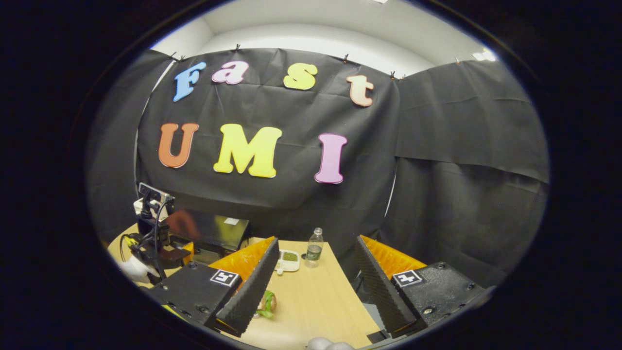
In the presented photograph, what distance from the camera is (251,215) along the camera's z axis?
806 mm

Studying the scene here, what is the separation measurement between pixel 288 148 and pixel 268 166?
0.156 meters

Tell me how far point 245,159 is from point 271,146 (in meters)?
0.164

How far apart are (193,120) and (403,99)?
1384mm

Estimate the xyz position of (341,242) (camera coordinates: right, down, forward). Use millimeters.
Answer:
(180, 465, 909)

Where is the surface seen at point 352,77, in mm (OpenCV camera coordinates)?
(266, -791, 843)

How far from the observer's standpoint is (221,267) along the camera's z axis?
0.255 ft

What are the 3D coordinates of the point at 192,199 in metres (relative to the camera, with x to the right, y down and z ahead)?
(-0.651, 0.128, 0.651)

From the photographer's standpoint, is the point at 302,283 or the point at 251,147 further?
the point at 251,147

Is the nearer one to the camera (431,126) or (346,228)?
(431,126)

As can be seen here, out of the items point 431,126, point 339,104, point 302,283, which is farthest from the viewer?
point 339,104

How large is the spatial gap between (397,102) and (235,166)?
117.2 cm

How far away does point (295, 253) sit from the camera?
63.1 centimetres

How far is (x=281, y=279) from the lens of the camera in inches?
17.88

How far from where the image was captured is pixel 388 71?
0.889m

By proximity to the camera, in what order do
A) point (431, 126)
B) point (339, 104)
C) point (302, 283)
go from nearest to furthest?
point (302, 283) → point (431, 126) → point (339, 104)

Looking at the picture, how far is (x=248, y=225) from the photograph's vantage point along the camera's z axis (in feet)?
1.756

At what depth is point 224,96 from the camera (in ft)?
2.291

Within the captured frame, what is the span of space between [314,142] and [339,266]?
71.9 centimetres

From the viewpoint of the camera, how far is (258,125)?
2.552 ft

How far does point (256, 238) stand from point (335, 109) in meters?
0.919

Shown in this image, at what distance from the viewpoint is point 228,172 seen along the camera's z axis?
0.754 meters
